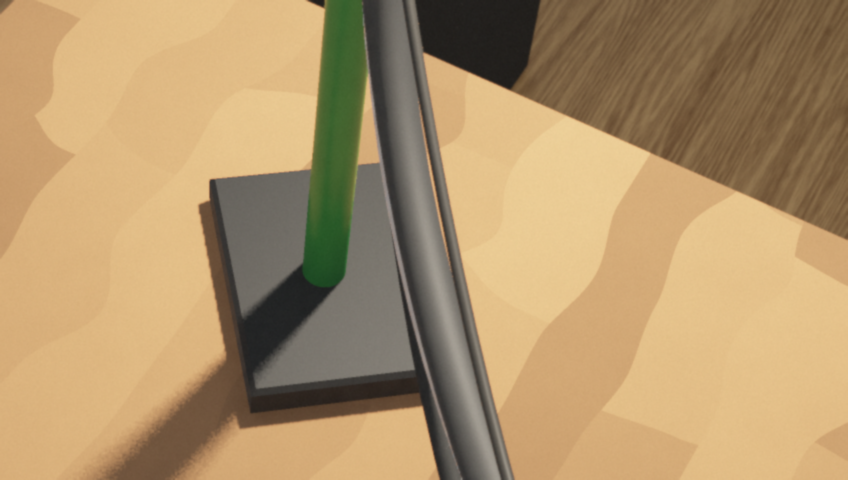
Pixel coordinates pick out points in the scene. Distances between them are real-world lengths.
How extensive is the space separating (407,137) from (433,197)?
0.064 ft

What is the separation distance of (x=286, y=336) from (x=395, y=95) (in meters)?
0.176

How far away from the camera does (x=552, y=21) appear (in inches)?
86.64

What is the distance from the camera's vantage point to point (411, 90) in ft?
1.946

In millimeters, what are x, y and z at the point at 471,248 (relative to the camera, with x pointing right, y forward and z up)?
(19, 797, -3)

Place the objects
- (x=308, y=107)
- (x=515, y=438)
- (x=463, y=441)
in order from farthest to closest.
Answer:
(x=308, y=107) → (x=515, y=438) → (x=463, y=441)

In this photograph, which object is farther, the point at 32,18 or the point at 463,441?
the point at 32,18

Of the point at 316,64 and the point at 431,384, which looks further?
the point at 316,64

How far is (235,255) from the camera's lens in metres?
0.764

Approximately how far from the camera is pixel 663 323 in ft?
2.569

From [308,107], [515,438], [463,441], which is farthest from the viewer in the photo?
[308,107]

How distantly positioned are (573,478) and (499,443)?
0.226 m

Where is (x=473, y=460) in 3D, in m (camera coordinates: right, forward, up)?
(0.013, 0.527, -0.059)

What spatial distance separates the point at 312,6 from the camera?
34.46 inches

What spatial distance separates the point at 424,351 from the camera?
562 millimetres

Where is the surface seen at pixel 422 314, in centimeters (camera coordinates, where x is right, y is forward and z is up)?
(0.0, 56.5, -2.1)

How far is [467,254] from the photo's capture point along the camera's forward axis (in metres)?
0.795

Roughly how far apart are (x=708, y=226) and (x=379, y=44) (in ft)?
0.872

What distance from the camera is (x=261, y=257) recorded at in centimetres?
76.4

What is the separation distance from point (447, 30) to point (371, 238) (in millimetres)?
1151

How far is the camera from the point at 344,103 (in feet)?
2.226

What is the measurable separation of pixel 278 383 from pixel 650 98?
1.459 metres
